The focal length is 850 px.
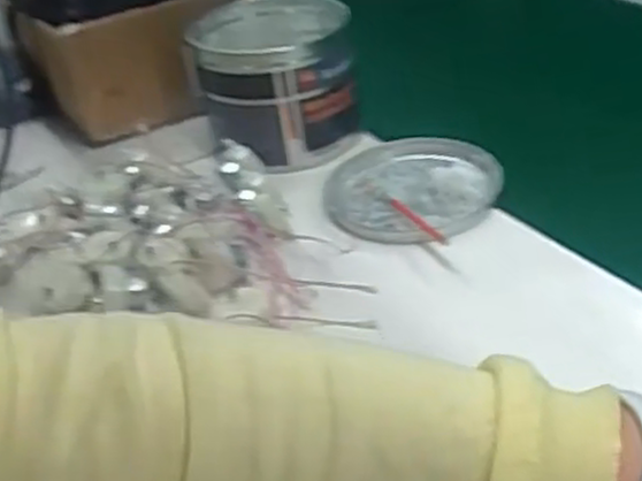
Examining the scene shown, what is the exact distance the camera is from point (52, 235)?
1.998 feet

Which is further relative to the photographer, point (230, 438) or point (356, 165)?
point (356, 165)

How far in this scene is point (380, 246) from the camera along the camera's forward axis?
0.589m

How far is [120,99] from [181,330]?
0.472m

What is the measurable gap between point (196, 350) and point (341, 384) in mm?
53

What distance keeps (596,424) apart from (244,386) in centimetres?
12.4

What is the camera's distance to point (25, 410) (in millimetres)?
287

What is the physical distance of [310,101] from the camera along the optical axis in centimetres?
67.0

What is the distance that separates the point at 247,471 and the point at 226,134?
0.424 m

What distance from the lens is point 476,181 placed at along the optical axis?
616mm

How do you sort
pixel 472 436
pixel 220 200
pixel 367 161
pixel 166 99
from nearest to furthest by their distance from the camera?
pixel 472 436
pixel 220 200
pixel 367 161
pixel 166 99

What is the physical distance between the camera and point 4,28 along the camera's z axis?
0.768 m

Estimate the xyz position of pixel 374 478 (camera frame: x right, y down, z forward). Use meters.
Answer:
(0.019, 0.083, 0.293)

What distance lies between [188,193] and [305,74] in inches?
4.94

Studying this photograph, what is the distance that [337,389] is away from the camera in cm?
29.9

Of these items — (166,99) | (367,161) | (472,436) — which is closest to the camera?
(472,436)

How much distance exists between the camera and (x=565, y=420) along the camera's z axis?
288 mm

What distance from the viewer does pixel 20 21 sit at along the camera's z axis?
742mm

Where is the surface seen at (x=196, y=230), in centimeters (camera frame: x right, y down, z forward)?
(-8.1, -0.6, 58.4)

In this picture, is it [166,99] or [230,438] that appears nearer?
[230,438]

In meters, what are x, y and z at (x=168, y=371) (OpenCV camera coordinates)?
(-0.052, 0.046, 0.305)

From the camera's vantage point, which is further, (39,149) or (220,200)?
(39,149)

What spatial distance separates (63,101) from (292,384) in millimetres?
550
